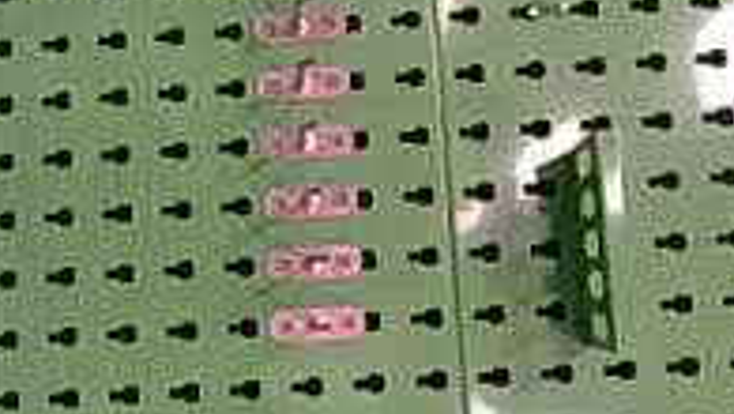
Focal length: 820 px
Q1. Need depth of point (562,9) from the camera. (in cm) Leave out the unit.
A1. 70.8

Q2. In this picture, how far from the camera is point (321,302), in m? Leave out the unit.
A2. 0.664

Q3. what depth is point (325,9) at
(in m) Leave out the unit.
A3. 0.691

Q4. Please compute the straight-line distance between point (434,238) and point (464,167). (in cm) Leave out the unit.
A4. 6.4

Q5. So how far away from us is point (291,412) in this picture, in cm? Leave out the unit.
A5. 65.0

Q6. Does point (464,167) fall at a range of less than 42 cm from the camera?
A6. no

